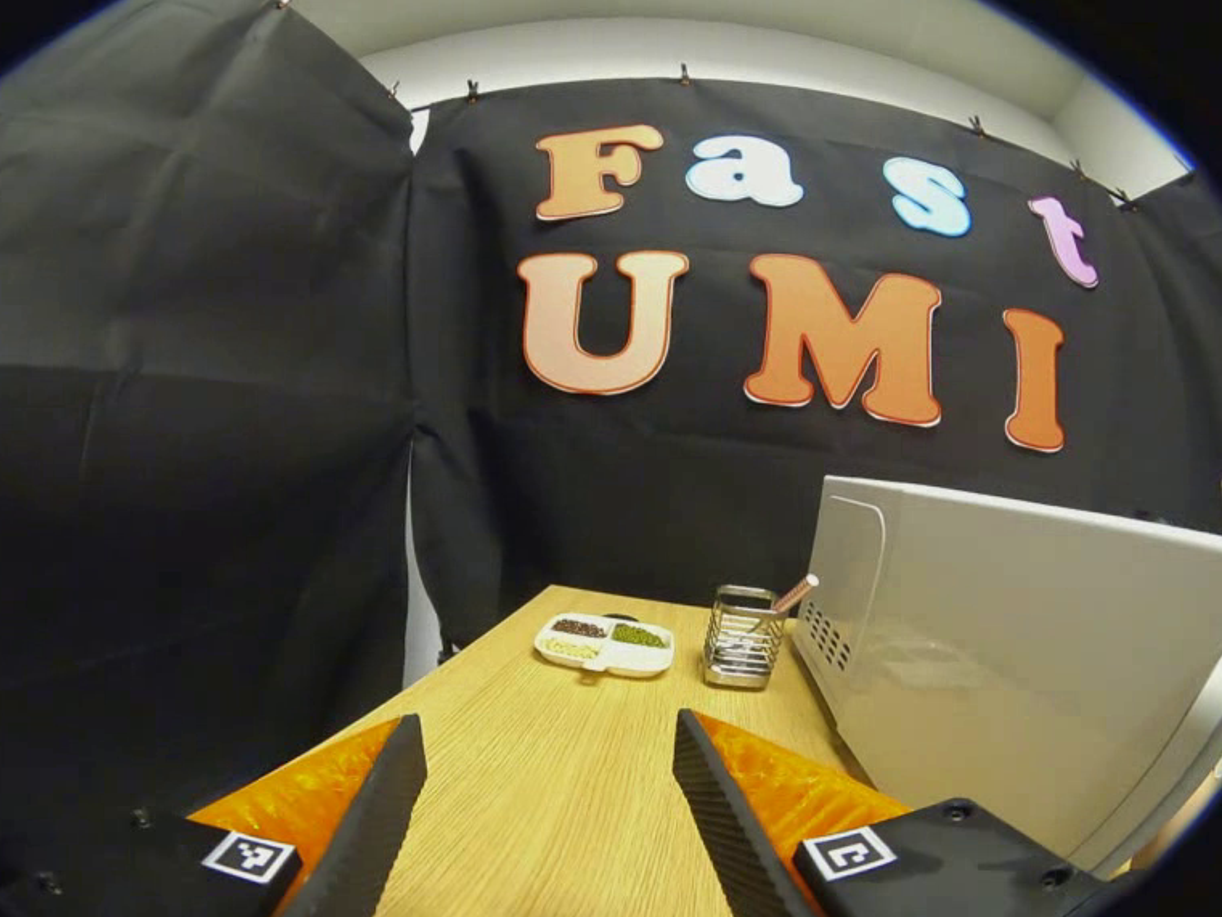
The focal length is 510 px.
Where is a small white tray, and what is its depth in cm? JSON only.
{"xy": [615, 656], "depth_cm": 50.2}
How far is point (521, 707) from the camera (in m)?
0.387
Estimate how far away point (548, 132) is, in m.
0.885
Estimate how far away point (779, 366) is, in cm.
75.0
